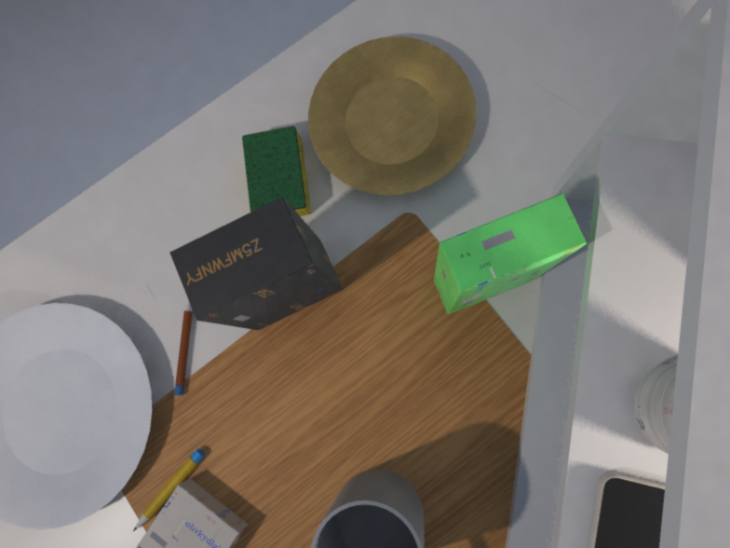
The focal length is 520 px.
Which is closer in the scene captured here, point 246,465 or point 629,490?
point 629,490

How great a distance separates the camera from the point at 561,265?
511 mm

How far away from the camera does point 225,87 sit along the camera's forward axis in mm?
1440

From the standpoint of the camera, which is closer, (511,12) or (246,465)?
(246,465)

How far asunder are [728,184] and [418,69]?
40.7 centimetres

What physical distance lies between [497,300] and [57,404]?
0.48 metres

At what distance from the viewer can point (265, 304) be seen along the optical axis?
44.8 centimetres

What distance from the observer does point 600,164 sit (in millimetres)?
381

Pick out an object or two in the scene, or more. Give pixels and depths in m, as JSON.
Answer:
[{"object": "plate", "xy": [62, 415], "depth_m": 0.552}, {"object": "box", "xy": [506, 253], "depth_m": 0.347}]

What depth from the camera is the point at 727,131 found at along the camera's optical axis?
0.22m

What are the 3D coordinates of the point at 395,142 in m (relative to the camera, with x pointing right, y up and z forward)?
(0.033, 0.142, 0.560)

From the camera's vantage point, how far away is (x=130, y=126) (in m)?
1.45

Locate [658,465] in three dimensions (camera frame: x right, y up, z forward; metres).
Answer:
(0.190, -0.124, 0.337)

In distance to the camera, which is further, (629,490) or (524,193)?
(524,193)

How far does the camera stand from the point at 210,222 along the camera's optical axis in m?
0.57

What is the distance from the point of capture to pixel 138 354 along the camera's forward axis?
535 millimetres

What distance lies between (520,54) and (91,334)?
55.1cm

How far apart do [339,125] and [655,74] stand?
335 mm
